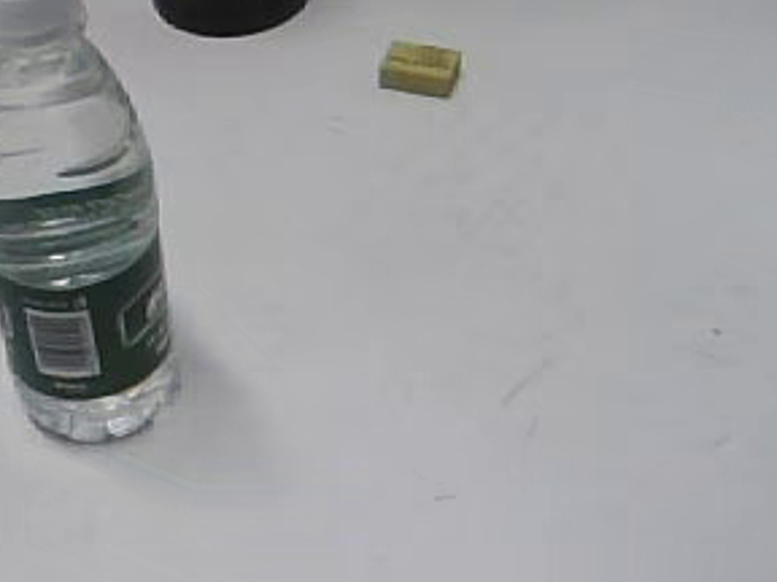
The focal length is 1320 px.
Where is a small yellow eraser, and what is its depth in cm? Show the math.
Position in the image: (427, 71)
Edge pixels: (380, 62), (457, 75)
Apparent size = √((457 − 380)² + (75 − 62)²) = 78 px
Real size ≈ 3.4 cm
Depth = focal length × real size / apparent size = 1320 × 3.4 / 78 = 57.5 cm
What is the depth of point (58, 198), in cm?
38.7
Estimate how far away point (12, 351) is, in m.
0.444
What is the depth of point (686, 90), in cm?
57.3
